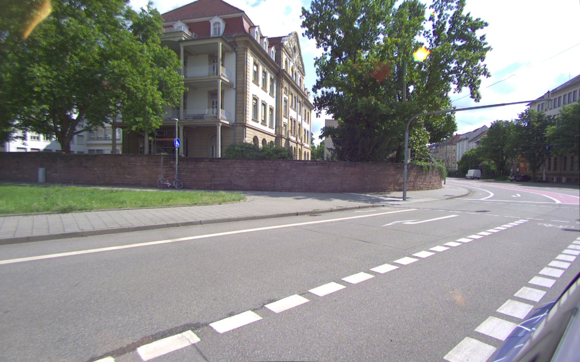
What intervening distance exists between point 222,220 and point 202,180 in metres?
11.9

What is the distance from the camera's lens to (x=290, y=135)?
48128 mm

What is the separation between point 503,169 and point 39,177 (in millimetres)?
94838

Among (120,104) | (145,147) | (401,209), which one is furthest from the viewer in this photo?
(145,147)

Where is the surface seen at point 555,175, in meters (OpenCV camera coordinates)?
(59.85, -0.43, 66.48)

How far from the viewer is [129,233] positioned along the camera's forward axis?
757 cm

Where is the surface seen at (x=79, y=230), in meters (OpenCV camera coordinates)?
(-5.00, 1.24, 7.26)

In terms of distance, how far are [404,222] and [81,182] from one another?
23.3 meters

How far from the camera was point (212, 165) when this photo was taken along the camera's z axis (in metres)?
20.8

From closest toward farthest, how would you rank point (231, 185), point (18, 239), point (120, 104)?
point (18, 239), point (231, 185), point (120, 104)

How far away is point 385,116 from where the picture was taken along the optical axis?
898 inches

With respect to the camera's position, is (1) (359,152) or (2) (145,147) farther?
(2) (145,147)

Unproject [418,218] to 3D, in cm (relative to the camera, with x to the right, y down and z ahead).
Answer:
(477, 141, 1078)

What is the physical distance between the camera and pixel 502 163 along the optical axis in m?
79.2

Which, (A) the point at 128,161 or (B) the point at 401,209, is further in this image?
(A) the point at 128,161

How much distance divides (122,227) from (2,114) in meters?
25.5

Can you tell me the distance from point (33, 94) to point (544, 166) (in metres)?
93.2

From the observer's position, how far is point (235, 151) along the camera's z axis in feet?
69.7

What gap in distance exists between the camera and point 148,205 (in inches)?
435

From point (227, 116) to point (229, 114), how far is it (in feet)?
0.90

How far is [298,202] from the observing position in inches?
581

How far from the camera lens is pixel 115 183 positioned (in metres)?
21.8
